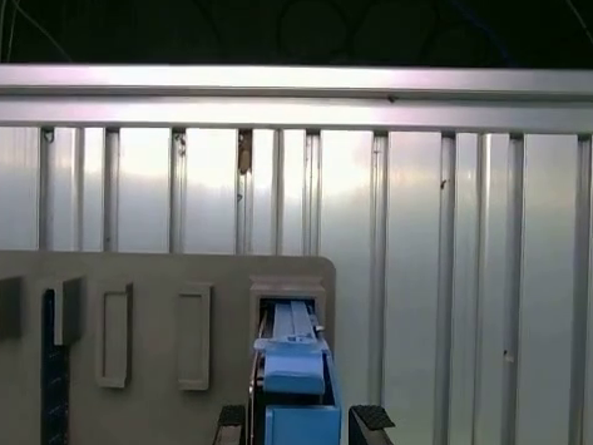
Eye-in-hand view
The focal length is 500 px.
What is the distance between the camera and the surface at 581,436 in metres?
Roughly 0.298 m.

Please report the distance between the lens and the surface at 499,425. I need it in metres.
Somewhere near 0.297 m.

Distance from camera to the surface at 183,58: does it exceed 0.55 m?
Yes.

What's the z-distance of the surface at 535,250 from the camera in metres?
Roughly 0.300 m from the viewpoint.

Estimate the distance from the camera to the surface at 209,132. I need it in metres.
That's 0.295 m.

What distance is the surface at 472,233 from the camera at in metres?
It's 0.299 m away.

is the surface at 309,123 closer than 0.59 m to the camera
Yes.

